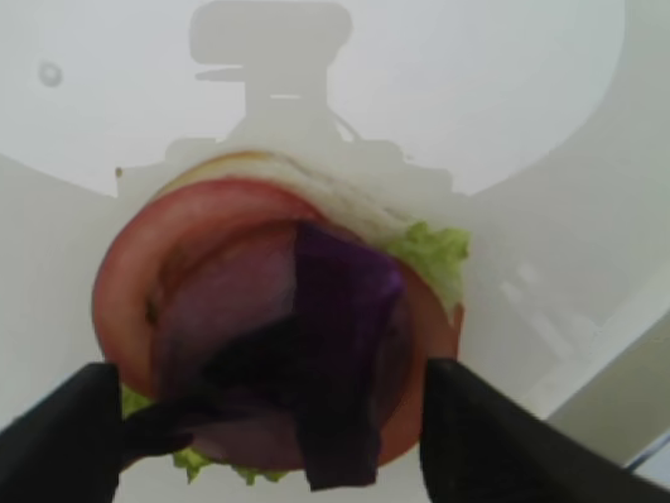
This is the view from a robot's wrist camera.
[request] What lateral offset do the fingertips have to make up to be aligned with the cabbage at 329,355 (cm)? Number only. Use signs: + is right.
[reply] 1.1
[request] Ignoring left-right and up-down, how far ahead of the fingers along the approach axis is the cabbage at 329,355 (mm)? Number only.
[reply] 5
